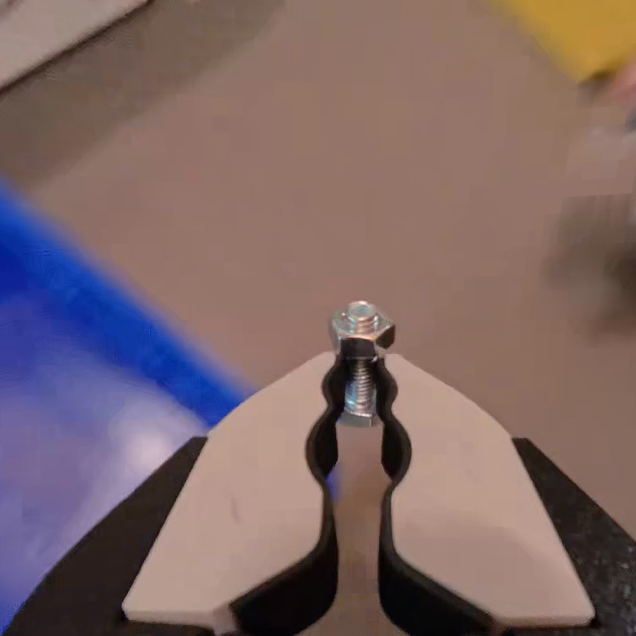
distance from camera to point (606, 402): 306 mm
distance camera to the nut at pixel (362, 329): 126 mm
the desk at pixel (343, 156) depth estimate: 359 mm
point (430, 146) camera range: 373 mm
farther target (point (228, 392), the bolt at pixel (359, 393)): point (228, 392)
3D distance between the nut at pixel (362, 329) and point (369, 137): 277 mm
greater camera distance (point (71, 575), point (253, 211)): point (253, 211)
